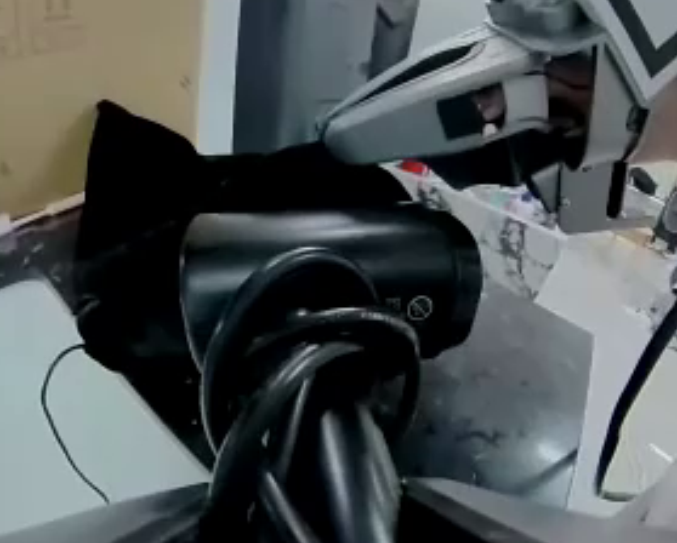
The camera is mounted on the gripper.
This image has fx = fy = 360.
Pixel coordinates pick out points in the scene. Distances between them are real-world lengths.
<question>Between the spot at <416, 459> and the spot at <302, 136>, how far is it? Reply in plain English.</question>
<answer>Straight line: 95.4cm.</answer>
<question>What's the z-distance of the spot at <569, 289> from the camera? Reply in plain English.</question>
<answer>Somewhere near 229.0cm.</answer>
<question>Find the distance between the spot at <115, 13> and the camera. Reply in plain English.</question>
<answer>Close to 27.1cm.</answer>
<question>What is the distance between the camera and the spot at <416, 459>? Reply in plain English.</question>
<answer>16.4cm or so.</answer>
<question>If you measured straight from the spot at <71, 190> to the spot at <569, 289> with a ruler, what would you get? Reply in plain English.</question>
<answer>About 271.1cm, straight-line.</answer>
